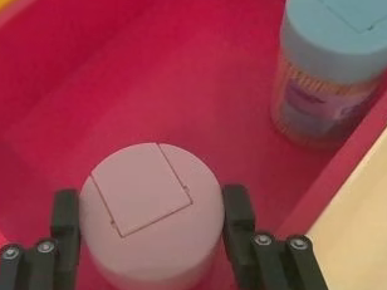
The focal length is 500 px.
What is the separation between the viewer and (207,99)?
288mm

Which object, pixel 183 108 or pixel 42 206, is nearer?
pixel 42 206

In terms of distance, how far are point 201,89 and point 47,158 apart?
0.098 meters

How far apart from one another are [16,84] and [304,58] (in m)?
0.150

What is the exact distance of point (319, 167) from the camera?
0.862 feet

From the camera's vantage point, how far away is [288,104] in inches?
9.66

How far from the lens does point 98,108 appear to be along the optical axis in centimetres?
28.7

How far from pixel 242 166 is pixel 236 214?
0.379 ft

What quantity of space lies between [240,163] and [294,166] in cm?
2.7

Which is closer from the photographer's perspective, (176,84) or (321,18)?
(321,18)

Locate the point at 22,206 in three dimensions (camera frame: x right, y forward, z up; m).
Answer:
(-0.092, 0.259, -0.033)

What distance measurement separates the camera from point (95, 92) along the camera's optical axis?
292 millimetres

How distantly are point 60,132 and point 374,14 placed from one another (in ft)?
0.566

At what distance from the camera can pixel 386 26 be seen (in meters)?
0.203

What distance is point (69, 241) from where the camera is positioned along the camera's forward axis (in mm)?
143

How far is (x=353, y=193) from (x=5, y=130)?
0.611 ft

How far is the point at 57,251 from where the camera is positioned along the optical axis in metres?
0.138

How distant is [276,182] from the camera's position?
0.853 ft

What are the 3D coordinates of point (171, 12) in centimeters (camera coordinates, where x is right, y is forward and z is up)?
(-1.4, 31.8, 8.6)

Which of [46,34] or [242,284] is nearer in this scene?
[242,284]

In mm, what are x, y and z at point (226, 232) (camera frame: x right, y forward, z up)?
(10, 153, -26)

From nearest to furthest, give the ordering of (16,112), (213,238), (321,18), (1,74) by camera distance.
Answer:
(213,238), (321,18), (1,74), (16,112)

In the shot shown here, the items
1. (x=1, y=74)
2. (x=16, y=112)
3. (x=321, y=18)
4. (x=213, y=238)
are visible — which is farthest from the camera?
(x=16, y=112)
